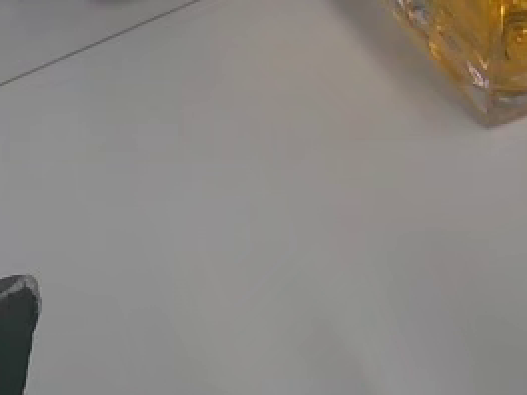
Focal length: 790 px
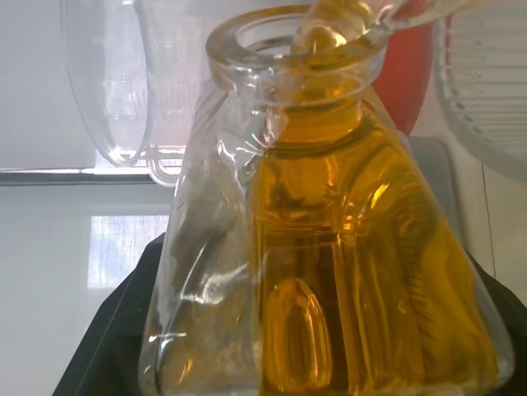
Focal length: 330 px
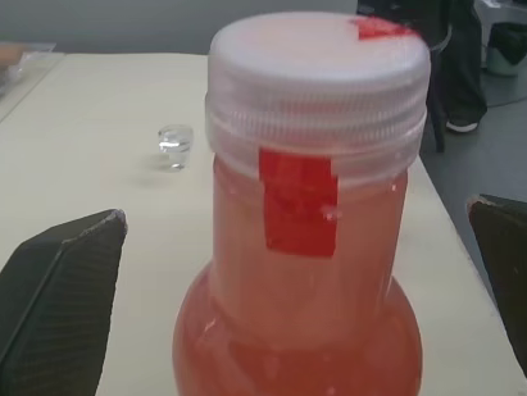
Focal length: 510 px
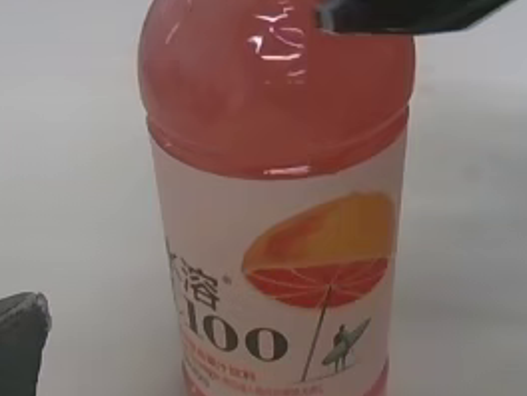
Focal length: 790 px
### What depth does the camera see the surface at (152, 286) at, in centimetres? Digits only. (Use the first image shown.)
22.9

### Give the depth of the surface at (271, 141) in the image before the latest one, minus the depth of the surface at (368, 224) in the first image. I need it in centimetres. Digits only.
-15.7

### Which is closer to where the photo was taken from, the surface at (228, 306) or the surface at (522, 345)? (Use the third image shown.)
surface at (522, 345)

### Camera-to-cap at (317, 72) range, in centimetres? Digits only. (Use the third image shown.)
6.7

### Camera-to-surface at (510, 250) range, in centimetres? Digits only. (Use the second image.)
16.7

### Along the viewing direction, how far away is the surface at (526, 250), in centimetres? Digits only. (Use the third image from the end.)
15.7

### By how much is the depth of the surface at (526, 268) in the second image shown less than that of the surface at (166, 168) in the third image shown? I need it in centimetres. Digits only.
25.0

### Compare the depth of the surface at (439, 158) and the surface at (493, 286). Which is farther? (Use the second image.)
surface at (439, 158)

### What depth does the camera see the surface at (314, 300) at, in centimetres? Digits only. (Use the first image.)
21.5

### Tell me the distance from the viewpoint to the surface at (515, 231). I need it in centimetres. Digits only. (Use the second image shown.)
16.3

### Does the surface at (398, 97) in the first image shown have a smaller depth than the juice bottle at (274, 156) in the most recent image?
no

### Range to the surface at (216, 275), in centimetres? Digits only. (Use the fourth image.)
18.6

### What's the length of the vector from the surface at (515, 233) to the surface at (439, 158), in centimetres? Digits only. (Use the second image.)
6.4

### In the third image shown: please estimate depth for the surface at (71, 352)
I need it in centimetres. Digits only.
7.0

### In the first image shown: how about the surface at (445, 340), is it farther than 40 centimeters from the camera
no

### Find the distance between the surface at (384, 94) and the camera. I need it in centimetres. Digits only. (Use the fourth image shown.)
16.3

